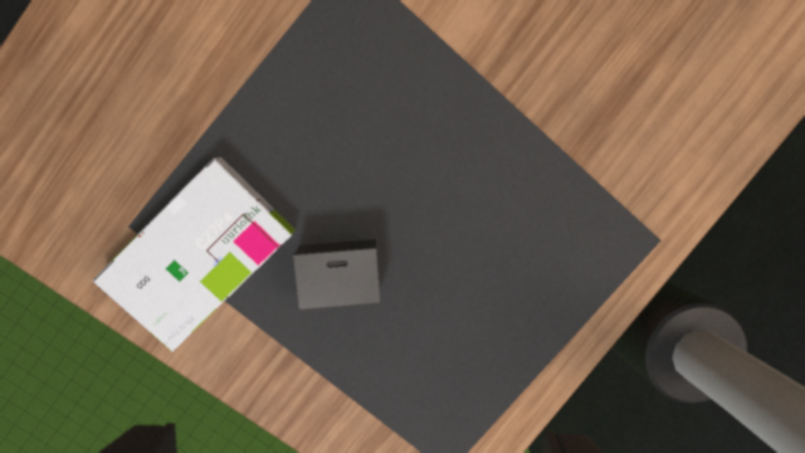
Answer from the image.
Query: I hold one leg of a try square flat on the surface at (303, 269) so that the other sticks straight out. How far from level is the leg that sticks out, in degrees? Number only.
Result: 90
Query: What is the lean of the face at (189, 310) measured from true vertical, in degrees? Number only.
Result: 90
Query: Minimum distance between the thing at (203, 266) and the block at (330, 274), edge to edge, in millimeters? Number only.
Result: 11
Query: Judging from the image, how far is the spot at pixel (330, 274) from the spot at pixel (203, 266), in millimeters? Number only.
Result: 100
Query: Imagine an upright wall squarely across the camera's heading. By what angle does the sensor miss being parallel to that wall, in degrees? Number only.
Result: 80
